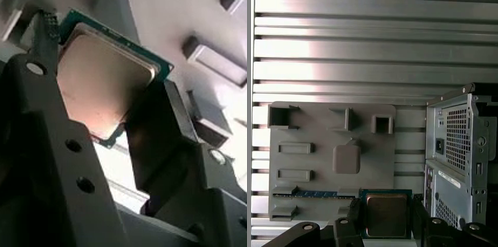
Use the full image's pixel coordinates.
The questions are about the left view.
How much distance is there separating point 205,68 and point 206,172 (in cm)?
26.5

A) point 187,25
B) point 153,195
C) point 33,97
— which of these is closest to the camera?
point 33,97

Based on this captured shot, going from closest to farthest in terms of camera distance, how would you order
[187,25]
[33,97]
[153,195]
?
[33,97], [153,195], [187,25]

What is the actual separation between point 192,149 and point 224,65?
0.260 metres

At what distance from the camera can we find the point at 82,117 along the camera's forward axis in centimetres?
16.1

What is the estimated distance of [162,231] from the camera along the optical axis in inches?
3.66

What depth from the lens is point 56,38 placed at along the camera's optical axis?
13.7cm

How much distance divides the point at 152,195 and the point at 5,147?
53 mm

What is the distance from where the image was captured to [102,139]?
6.48 inches

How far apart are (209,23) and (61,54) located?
0.797ft

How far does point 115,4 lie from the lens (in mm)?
309

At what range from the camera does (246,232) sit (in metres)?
0.098

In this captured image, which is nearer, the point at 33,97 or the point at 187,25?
the point at 33,97

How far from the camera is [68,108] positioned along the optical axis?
6.17 inches

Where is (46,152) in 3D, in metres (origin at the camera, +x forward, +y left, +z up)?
(0.086, 0.014, -0.005)

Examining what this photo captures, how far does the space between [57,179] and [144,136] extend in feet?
0.244

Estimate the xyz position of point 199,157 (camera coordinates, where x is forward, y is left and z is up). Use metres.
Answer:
(0.123, -0.019, -0.009)

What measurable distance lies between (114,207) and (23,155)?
0.071 ft

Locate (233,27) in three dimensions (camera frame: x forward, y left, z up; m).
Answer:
(0.368, -0.084, 0.075)

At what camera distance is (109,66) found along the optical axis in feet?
0.497

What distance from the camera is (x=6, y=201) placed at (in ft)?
0.265

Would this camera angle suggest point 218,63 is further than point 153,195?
Yes
